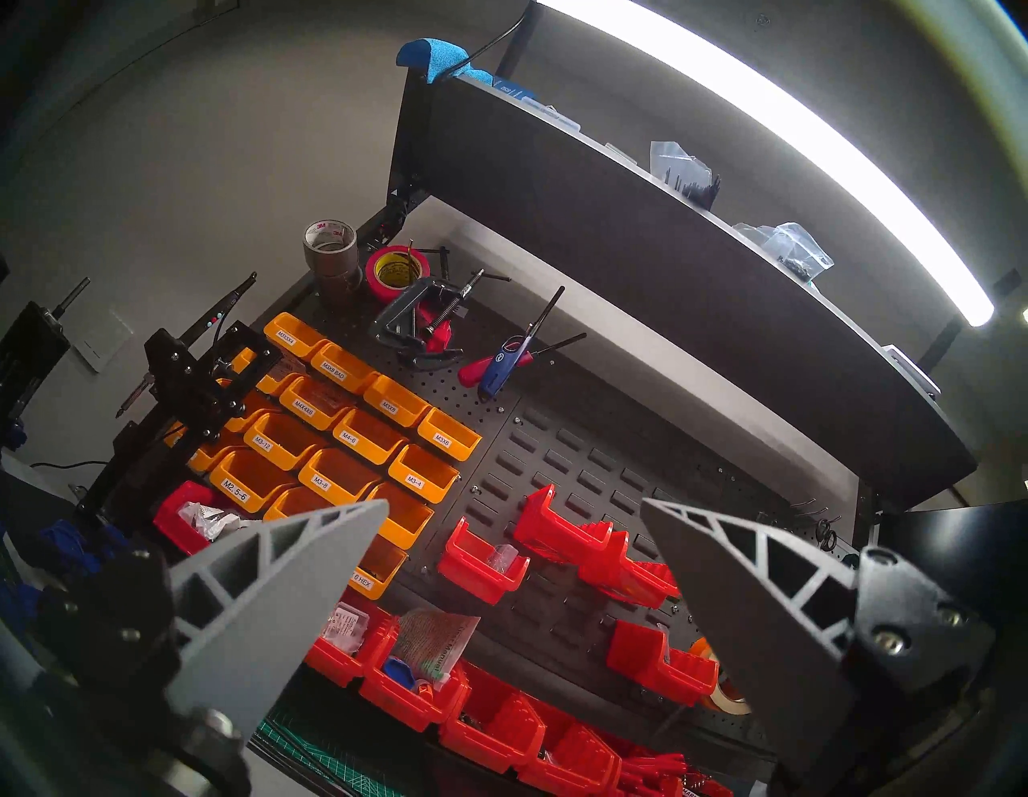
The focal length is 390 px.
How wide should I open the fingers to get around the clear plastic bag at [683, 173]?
Just about 0.064 meters.

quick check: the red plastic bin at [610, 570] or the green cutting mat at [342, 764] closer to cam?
Closer: the green cutting mat

